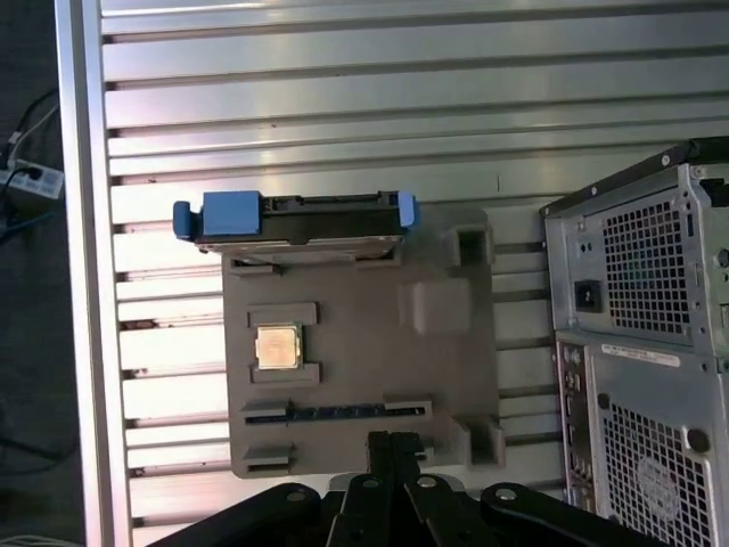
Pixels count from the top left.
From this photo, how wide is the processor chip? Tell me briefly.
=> Around 34 mm across.
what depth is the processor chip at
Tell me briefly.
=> Estimated at 349 mm.
